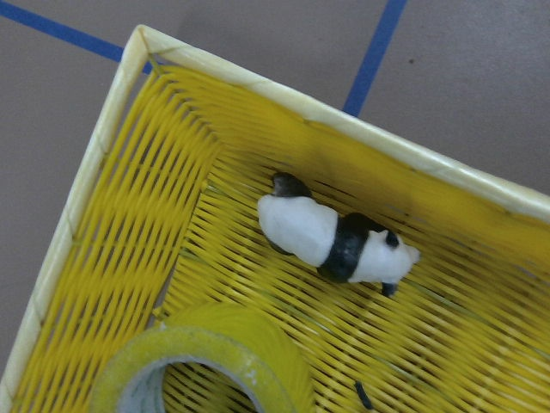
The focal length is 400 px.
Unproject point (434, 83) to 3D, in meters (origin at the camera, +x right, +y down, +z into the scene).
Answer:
(0.090, -0.068, 0.224)

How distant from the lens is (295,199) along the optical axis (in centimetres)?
19.5

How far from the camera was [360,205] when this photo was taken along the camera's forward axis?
0.222 meters

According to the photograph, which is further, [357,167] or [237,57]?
[237,57]

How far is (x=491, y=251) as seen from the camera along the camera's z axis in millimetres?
202

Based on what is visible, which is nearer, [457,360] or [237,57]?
[457,360]

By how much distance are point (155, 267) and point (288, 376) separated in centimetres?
10.2

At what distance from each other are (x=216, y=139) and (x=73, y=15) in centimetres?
14.6

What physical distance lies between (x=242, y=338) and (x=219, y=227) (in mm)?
73

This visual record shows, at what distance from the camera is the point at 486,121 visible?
0.218 meters

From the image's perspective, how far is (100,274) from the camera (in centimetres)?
21.4

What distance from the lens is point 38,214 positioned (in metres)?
0.275

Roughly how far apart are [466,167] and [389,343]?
113 millimetres

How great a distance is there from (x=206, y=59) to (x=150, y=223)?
0.317ft

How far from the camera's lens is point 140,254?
22.9cm

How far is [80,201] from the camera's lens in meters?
0.193

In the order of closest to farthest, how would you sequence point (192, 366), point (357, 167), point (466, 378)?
point (357, 167), point (466, 378), point (192, 366)

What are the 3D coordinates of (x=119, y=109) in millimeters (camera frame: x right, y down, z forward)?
(-76, -46, 192)

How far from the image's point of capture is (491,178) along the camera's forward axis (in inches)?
5.87

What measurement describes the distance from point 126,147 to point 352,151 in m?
0.112

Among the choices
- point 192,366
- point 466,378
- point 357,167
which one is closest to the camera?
point 357,167

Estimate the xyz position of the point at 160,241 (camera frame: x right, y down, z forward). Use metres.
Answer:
(-0.068, 0.021, 0.234)
